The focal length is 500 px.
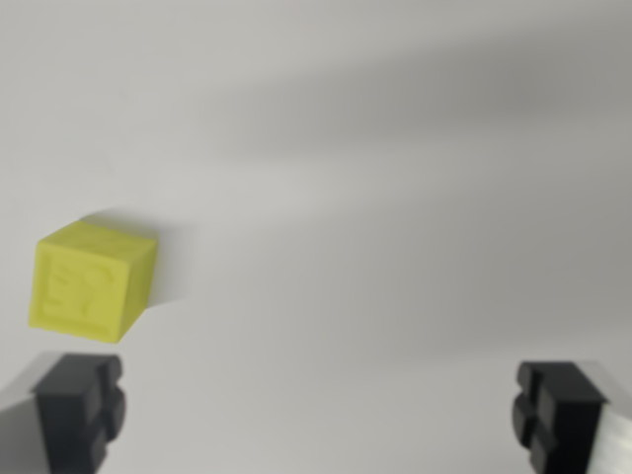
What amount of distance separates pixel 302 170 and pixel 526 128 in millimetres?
148

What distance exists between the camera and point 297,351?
14.25 inches

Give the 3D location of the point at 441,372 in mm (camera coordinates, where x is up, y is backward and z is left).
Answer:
(-98, -367, -86)

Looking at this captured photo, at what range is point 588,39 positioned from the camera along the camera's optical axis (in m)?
0.314

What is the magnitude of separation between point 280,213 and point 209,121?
7.5 centimetres

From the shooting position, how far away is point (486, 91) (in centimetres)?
32.1

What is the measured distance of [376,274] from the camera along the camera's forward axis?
34.9cm

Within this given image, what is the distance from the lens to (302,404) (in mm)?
372

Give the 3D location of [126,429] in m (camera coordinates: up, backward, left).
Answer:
(-0.142, -0.375, 0.147)

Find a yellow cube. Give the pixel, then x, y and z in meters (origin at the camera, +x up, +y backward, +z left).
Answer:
(91, 280), at (-0.025, -0.298, 0.138)

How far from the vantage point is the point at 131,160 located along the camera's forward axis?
0.328 meters

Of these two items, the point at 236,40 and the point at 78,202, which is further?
the point at 78,202

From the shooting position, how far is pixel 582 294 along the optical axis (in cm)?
35.4

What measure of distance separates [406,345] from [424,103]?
0.554 feet

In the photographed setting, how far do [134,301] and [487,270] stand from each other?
23.7 centimetres

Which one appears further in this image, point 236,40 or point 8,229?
point 8,229

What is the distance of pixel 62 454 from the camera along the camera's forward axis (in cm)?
8.9

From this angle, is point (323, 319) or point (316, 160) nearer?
point (316, 160)
